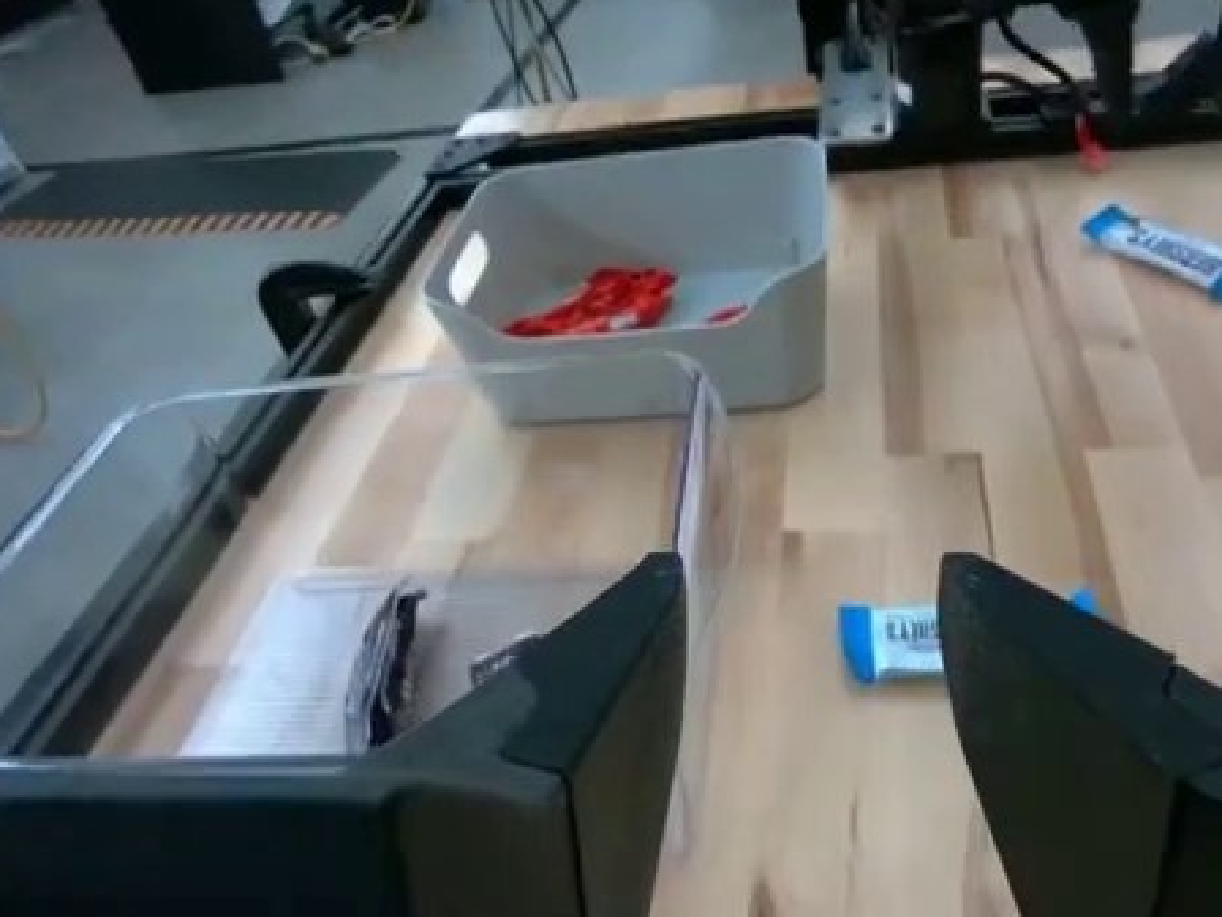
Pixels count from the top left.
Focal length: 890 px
- Looking at the picture, what's the actual width of the grey bin?
A) 11.8 cm B) 19.2 cm
- B
- Compute the depth of the grey bin in camera coordinates.
A) 97.3 cm B) 50.4 cm
- B
